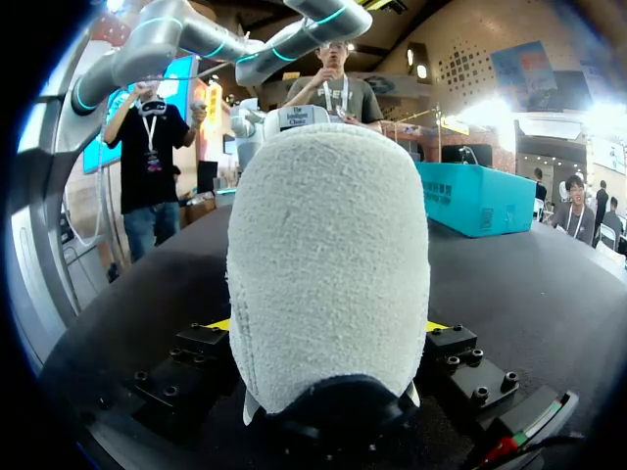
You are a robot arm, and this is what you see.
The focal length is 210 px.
Query: camera distance: pixel <373, 196> less than pixel <413, 81>? Reply YES or NO.
Result: YES
Query: Give the depth of pixel <363, 70> relative to the camera.
Result: about 443 cm
Query: please estimate depth for pixel <473, 297>
Result: about 17 cm
Query: Estimate the distance from the camera to pixel <426, 125>.
Result: about 496 cm
Query: Compared with pixel <279, 331>, is pixel <450, 157> closer to the camera? Reply YES or NO.
Result: NO
